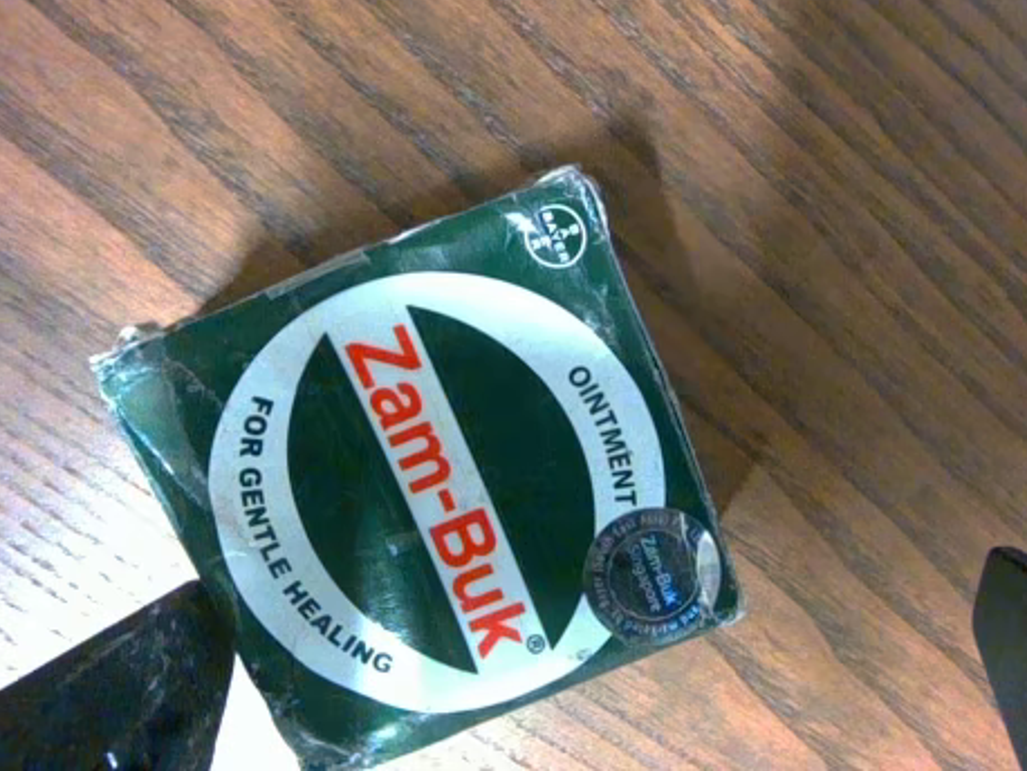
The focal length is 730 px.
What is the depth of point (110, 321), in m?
0.107
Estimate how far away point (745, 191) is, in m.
0.112
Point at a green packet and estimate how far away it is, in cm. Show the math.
Pixel: (404, 431)
Endpoints: (198, 569), (670, 390)
Size in pixels = √((670 - 198)² + (569 - 390)²) = 505 px
True size ≈ 6.0 cm
Depth = focal length · true size / size in pixels = 730 · 6.0 / 505 = 8.7 cm
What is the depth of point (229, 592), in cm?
8.6
